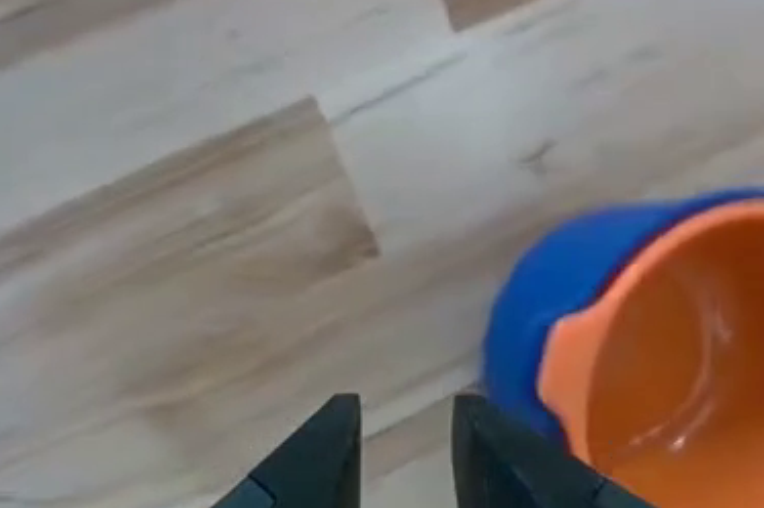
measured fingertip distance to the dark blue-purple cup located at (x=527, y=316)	5 cm
